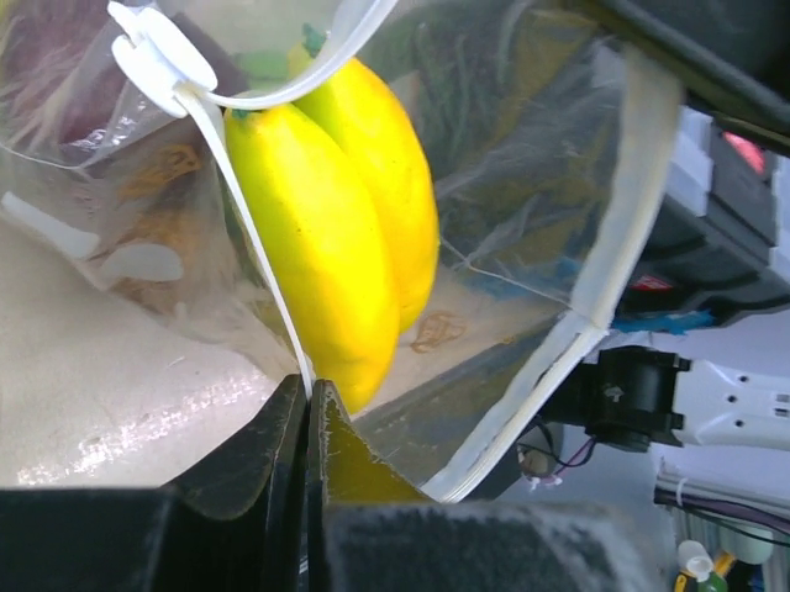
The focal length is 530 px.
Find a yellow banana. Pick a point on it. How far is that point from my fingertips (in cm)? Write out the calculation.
Where the fingertips would meet: pixel (311, 386), depth ≈ 14.8 cm
Yellow banana: pixel (310, 204), depth ≈ 12.4 cm
Ahead = object depth − fingertip depth = 12.4 − 14.8 = -2.4 cm
Right of the fingertips ≈ 0.1 cm
Down from the fingertips ≈ -4.6 cm
Straight-line distance = √(ahead² + right² + down²) = √((-2.4)² + 0.1² + (-4.6)²) = 5.2 cm
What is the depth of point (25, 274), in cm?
28.0
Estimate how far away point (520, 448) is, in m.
0.543
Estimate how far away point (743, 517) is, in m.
0.681
